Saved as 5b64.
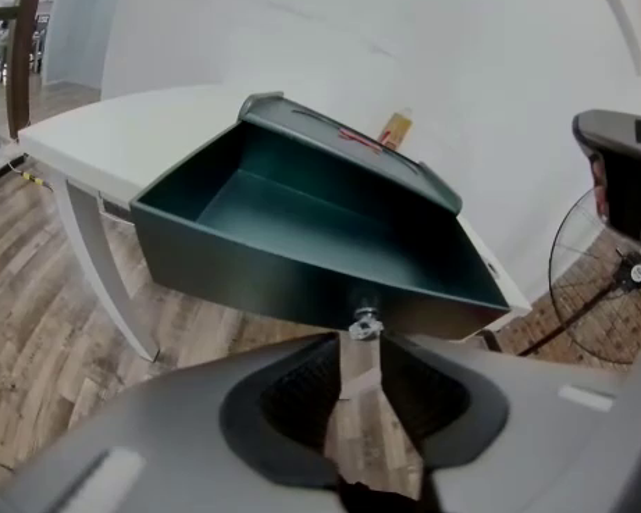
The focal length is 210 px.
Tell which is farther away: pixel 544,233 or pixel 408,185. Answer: pixel 544,233
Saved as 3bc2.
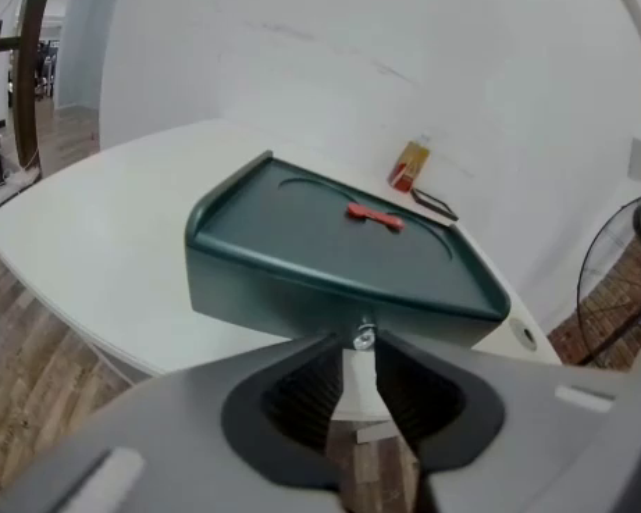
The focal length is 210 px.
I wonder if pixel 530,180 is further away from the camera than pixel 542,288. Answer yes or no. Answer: no
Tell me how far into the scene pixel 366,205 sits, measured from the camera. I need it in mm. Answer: 212 mm
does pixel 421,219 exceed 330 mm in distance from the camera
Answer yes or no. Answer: no
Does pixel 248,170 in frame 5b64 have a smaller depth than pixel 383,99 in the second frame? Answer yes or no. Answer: yes
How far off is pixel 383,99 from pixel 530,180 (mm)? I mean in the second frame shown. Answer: 632 mm
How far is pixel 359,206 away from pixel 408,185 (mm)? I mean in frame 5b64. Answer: 57 mm
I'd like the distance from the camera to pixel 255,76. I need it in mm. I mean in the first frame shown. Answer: 508 mm
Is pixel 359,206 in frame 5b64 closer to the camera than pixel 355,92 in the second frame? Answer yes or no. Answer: yes
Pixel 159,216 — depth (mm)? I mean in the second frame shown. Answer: 193 mm
